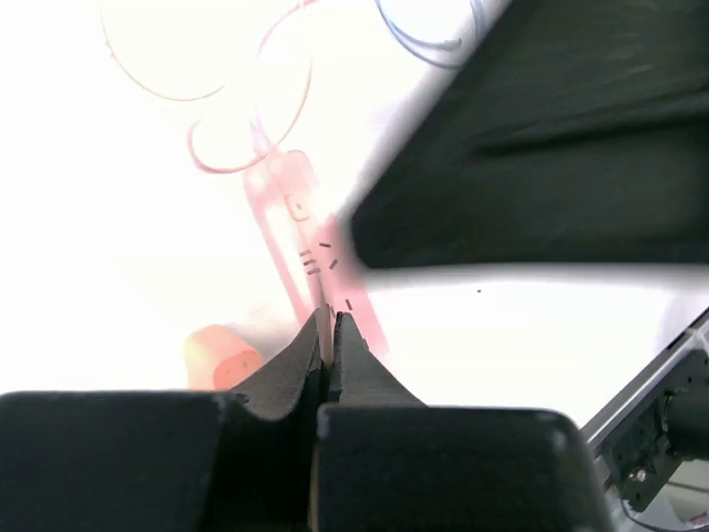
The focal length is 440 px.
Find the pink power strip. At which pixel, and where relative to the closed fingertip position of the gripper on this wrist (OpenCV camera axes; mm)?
(317, 266), offset (-17, -19, 130)

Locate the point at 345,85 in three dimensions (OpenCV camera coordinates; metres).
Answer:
(-0.006, -0.145, 0.344)

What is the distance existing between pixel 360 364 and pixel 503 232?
4.2 centimetres

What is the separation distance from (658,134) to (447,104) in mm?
33

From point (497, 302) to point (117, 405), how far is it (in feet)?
1.206

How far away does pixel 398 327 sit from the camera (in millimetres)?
326

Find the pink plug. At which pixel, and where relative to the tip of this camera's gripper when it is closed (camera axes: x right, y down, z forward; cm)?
[222,354], offset (-6.9, 3.1, 9.7)

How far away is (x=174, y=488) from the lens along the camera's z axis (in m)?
0.030

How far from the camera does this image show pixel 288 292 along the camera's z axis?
0.293m

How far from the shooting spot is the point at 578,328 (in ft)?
1.343

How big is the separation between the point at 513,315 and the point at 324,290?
18.7 centimetres

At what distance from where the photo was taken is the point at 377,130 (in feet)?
1.146

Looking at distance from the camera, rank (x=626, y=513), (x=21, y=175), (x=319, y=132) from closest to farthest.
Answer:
1. (x=21, y=175)
2. (x=319, y=132)
3. (x=626, y=513)

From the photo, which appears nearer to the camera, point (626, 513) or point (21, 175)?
point (21, 175)

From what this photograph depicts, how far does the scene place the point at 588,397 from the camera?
0.399 metres

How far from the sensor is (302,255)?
27.8cm

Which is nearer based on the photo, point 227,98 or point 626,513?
point 227,98

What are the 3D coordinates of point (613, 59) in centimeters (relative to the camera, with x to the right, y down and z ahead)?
(4.0, -3.2, 6.6)

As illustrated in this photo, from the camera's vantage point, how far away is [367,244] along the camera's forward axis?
0.085 metres
